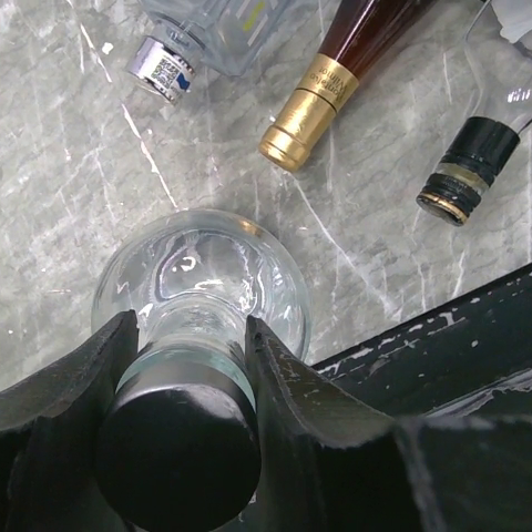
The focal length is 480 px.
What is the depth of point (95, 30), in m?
0.313
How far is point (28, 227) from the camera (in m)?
0.334
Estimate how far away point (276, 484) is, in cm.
7.4
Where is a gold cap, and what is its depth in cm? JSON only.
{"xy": [326, 88], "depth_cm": 26.2}
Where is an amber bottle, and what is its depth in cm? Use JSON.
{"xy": [371, 22], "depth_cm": 25.7}
